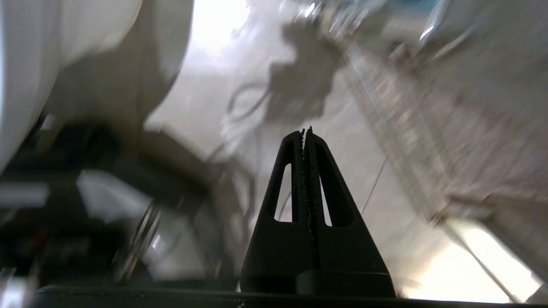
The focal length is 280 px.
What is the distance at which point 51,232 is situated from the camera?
0.411 m

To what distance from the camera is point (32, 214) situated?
0.382 metres

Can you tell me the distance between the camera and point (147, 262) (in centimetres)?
45.6
